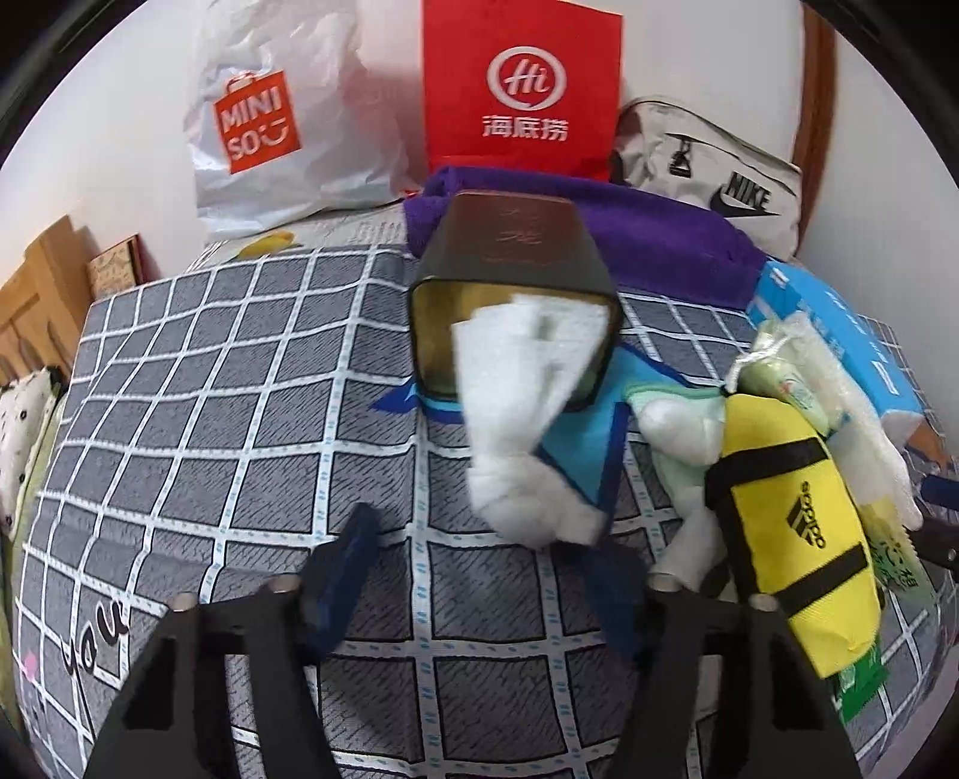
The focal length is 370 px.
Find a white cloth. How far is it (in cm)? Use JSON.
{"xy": [524, 355], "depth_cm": 11.6}
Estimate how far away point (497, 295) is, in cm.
12.3
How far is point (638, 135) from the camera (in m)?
0.347
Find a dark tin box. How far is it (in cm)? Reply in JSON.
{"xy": [494, 247], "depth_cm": 13.6}
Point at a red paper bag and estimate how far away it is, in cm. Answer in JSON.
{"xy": [537, 106], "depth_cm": 30.1}
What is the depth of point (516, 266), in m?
0.126
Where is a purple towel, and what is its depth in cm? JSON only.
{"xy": [677, 250], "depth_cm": 21.4}
